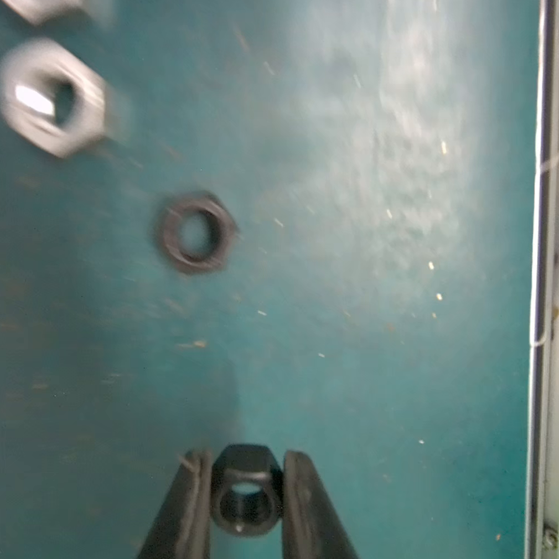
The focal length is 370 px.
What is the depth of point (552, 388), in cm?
13.2
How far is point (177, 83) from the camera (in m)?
0.107
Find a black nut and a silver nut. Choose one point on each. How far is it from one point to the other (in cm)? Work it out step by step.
Black nut: pixel (244, 477), depth ≈ 8.9 cm
Silver nut: pixel (38, 67), depth ≈ 9.7 cm
Offset in the image plane ≈ 11.0 cm
Depth offset = 9.7 - 8.9 = 0.8 cm
Total distance = sqrt(offset in the image plane^2 + depth offset^2) = sqrt(11.0^2 + 0.8^2) = 11.0 cm
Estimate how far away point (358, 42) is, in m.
0.106
